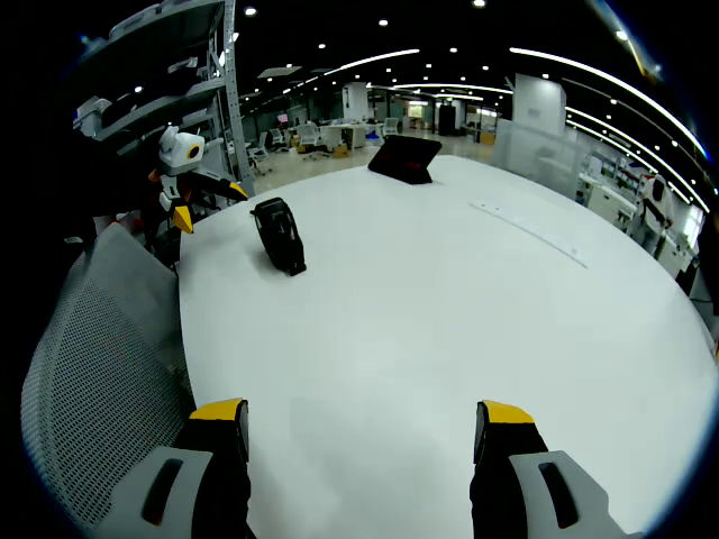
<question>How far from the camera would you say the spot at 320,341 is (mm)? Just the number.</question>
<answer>217</answer>
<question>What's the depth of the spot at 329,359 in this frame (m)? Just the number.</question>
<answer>0.202</answer>
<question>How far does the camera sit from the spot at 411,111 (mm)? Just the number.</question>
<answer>4728</answer>
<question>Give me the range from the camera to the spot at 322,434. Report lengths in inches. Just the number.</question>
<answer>6.0</answer>
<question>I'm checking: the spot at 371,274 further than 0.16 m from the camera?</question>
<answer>Yes</answer>
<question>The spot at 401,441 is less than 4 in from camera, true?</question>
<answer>No</answer>
